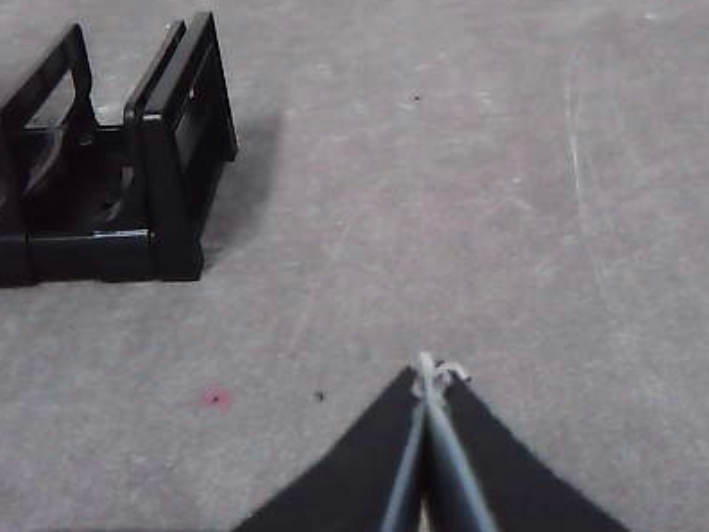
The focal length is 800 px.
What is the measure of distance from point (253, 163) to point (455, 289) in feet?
0.500

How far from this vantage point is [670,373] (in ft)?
0.944

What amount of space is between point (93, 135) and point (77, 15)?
0.255 metres

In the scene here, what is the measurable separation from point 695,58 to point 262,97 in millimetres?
285

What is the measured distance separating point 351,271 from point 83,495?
0.138 meters

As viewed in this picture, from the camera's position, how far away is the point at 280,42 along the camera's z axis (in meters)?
0.578

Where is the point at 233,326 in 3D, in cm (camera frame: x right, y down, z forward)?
(-4.8, 2.4, 32.8)

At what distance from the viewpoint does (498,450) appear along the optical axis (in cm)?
9.9

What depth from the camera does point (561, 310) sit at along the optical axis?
32.1cm

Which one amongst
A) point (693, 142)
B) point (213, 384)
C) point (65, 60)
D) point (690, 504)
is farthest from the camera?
point (693, 142)

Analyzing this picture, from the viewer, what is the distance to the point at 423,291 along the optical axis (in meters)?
0.337

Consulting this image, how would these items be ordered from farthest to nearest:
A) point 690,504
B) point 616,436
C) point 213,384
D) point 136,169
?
1. point 136,169
2. point 213,384
3. point 616,436
4. point 690,504

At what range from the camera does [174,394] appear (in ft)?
0.985

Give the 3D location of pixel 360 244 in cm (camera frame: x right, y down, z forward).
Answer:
(0.3, -1.0, 36.9)

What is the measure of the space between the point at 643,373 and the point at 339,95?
281 millimetres

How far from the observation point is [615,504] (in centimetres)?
24.7

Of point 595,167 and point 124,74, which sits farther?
point 124,74

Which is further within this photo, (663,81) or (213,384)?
(663,81)

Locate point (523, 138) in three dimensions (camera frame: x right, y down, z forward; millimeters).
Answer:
(94, -71, 441)

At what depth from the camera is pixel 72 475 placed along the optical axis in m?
0.274

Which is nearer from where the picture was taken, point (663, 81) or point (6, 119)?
point (6, 119)

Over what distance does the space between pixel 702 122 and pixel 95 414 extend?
0.348m

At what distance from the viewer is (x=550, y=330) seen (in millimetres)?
312
